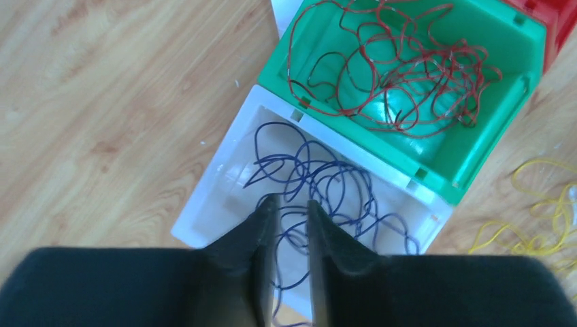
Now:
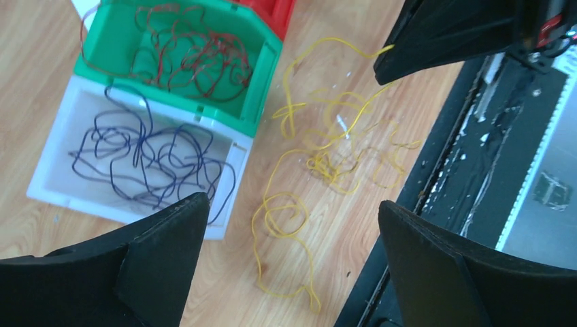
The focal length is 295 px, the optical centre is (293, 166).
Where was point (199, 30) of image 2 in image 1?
[419, 33]
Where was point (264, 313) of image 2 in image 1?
out of view
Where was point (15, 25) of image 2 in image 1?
out of view
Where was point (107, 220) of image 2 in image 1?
hidden
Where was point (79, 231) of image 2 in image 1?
hidden
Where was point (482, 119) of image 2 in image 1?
out of view
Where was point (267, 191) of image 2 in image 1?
hidden
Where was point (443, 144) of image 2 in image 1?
out of view
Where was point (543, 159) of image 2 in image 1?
out of view
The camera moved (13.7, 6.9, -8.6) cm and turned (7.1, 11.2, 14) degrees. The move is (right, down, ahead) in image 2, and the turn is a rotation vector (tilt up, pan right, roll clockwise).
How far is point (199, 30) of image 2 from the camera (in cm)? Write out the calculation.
Match in image 1: (419, 33)
Lens distortion: small
Corrected for the turn = (419, 33) rotated by (-7.1, -11.2, -14) degrees = (324, 63)
Parallax in x = 324 - 199 = 125 px
Pixels from centre = 324 - 293 = 31 px
Depth = (focal length × move right - pixels from centre × move ahead) / parallax = (295 × 13.7 - 31 × (-8.6)) / 125 = (4041.5 - (-266.6)) / 125 = 4308.1 / 125 = 34.5 cm
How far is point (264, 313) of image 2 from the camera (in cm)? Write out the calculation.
Match in image 1: out of view, so can't triangulate
Depth by eye ≈ 36.0 cm
